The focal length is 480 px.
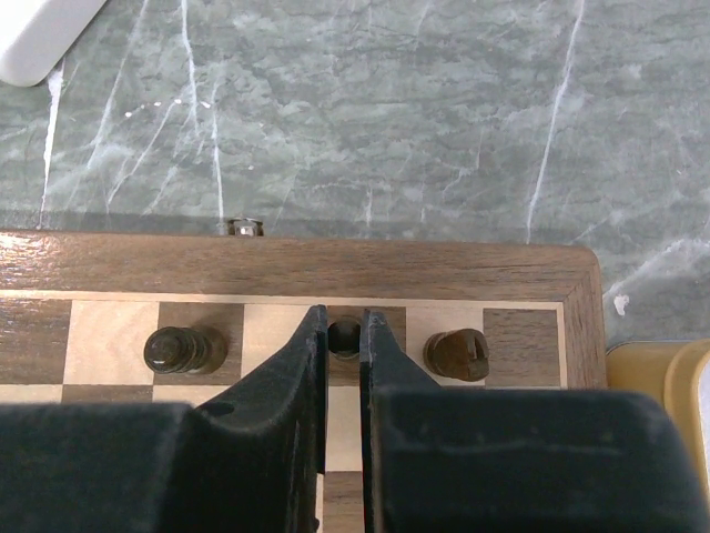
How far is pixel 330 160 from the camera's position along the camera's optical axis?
0.219m

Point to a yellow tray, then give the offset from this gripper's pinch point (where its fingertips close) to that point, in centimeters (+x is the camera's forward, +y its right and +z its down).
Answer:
(690, 378), offset (1.1, 11.6, 2.0)

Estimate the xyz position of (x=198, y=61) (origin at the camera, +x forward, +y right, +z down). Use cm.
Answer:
(22.1, -7.2, -9.4)

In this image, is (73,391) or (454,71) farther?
(454,71)

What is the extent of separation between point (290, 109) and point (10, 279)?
0.130 m

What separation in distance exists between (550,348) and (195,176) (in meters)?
0.166

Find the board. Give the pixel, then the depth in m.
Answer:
(224, 267), 0.183 m

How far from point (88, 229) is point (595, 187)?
0.231m

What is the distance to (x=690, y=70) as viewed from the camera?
0.244m

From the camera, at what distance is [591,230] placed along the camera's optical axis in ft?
0.738

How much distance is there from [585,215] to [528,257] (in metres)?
0.055

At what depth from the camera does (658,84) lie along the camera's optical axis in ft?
0.791

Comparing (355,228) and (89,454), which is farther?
(355,228)

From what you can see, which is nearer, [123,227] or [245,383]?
[245,383]

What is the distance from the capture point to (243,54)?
8.80 inches

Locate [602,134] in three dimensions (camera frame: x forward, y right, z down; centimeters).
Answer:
(23.4, 12.3, -6.5)

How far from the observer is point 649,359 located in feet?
0.607

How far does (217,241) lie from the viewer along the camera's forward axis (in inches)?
7.26

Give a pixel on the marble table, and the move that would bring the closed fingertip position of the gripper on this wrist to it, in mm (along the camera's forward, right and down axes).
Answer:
(446,111), offset (79, 45, -92)

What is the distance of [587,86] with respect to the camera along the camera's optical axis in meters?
0.237
